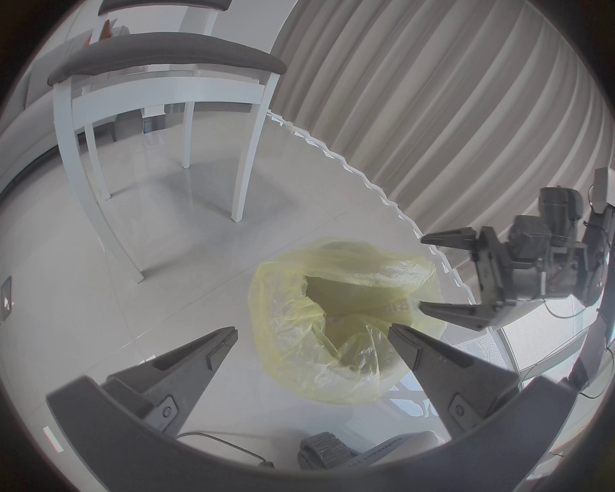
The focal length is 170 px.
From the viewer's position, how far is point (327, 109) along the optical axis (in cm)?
114.1

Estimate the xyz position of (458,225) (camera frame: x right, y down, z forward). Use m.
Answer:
(1.068, -0.152, 0.914)

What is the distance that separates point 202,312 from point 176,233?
0.816ft

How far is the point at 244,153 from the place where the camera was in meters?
0.36

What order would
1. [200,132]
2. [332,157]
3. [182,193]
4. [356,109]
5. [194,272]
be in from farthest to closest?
[332,157]
[356,109]
[200,132]
[182,193]
[194,272]

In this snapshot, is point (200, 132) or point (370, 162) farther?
point (370, 162)

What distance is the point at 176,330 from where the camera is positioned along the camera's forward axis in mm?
284

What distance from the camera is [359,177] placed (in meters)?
1.26

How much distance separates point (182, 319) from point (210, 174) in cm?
57.1

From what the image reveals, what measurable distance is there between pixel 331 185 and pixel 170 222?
2.734 feet

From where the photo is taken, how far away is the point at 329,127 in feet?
4.11

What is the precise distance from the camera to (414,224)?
3.791 feet

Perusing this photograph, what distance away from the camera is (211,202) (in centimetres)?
52.6

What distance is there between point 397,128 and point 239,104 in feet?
5.32

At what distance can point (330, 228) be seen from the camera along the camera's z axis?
0.70 m

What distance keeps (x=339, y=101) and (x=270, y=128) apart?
618mm

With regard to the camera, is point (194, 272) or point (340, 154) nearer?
point (194, 272)

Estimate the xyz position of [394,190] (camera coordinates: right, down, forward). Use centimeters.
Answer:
(64.9, -42.2, 111.8)

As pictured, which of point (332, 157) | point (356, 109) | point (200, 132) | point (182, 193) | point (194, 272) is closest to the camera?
point (194, 272)

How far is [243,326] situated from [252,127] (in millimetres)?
458

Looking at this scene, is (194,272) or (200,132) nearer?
(194,272)

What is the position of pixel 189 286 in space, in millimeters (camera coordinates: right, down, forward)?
(-294, 99, 352)

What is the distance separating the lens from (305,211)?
70.3 cm
